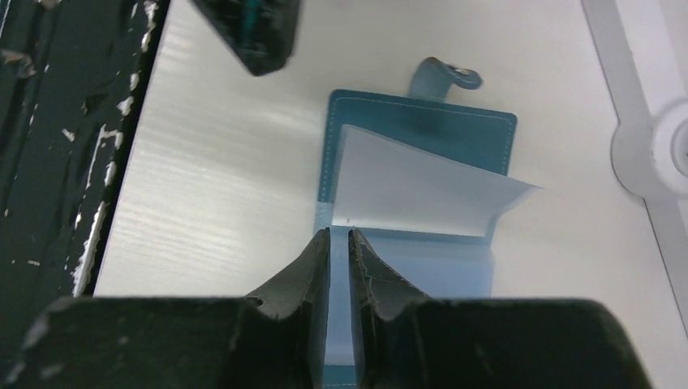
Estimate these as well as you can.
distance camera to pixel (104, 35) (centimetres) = 16.7
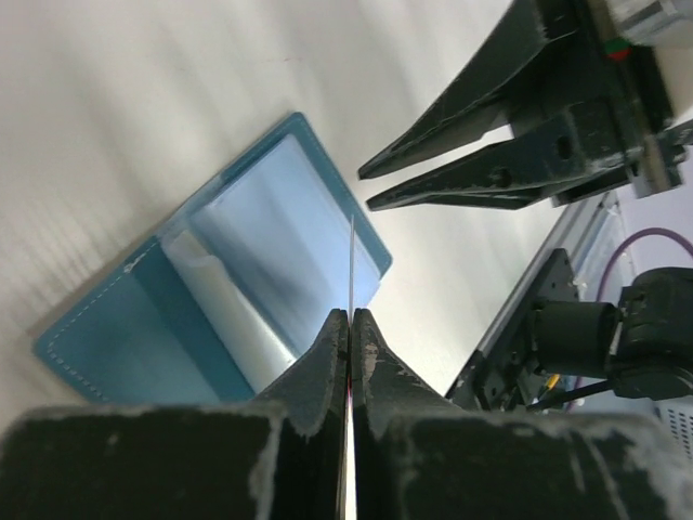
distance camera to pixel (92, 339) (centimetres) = 16.0
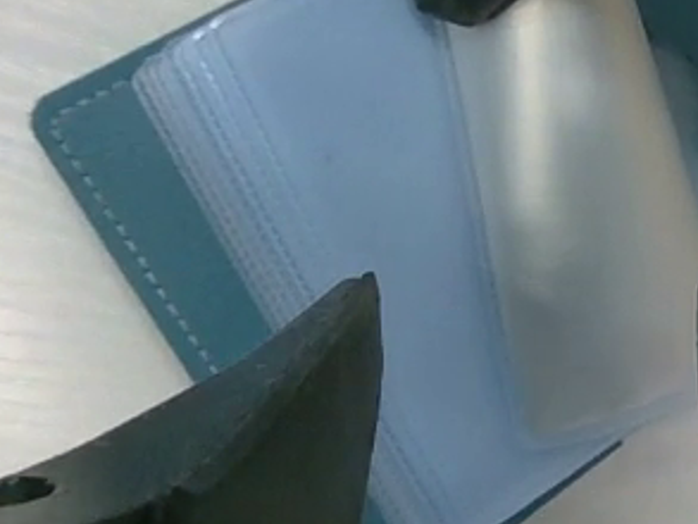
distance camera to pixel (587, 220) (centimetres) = 16.6
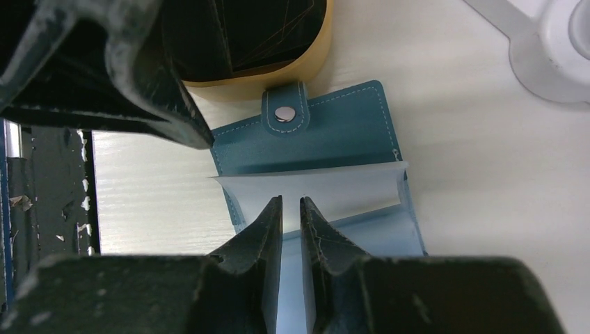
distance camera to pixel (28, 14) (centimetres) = 7.2
